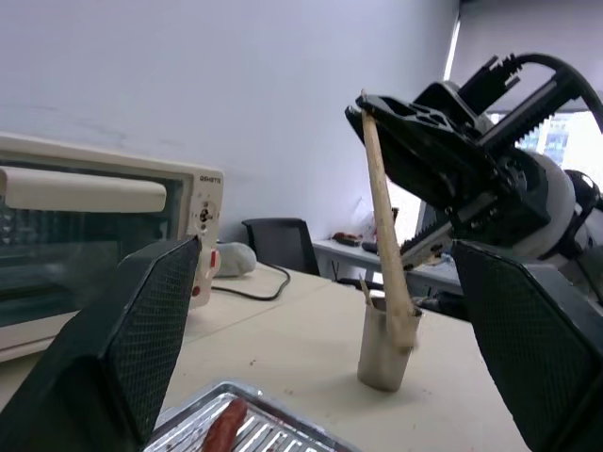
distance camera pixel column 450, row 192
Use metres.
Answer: It's 0.190 metres away.
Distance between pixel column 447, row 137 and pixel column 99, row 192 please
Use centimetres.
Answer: Estimated: 28.6 centimetres.
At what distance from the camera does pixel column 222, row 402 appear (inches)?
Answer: Depth: 12.5 inches.
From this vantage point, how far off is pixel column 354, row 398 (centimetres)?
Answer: 37.6 centimetres, roughly.
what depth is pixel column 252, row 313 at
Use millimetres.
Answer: It's roughly 559 millimetres from the lens.
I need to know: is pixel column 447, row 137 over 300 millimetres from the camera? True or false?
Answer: False
